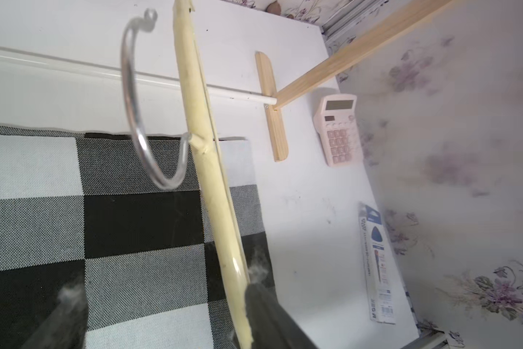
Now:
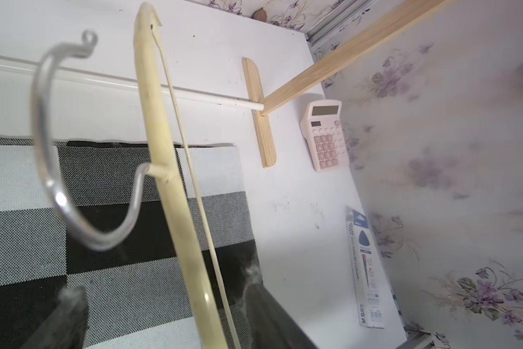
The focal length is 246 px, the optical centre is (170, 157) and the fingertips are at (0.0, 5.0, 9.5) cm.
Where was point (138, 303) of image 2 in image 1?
[152, 288]
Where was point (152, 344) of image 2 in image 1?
[164, 327]
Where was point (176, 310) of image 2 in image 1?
[187, 296]
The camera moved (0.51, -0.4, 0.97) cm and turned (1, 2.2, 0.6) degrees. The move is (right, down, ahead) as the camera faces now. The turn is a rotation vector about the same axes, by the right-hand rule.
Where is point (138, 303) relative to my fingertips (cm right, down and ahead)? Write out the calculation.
Same point in image 1: (152, 288)
Lens distortion: small
Without the rotation = (152, 288) rotated by (-1, -2.2, -0.6) degrees = (144, 294)
Shift in y = 294 - 303 = -9 px, too small to triangulate
Depth by eye: about 30.6 cm
Right of the camera: about -4.0 cm
Down from the camera: about 17.0 cm
Offset = (right, down, depth) - fingertips = (-4.0, 17.0, 30.6) - (0.0, 5.0, 9.5) = (-4.0, 12.0, 21.1) cm
Would the fingertips close on that exact spot? no
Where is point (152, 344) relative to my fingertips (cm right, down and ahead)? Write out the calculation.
Same point in image 1: (164, 327)
Lens distortion: small, but non-square pixels can throw off triangulation
Depth by eye: about 29.9 cm
Right of the camera: about -2.2 cm
Down from the camera: about 21.3 cm
Offset = (right, down, depth) - fingertips = (-2.2, 21.3, 29.9) - (0.0, 5.0, 9.5) = (-2.2, 16.3, 20.4) cm
Would the fingertips close on that exact spot? no
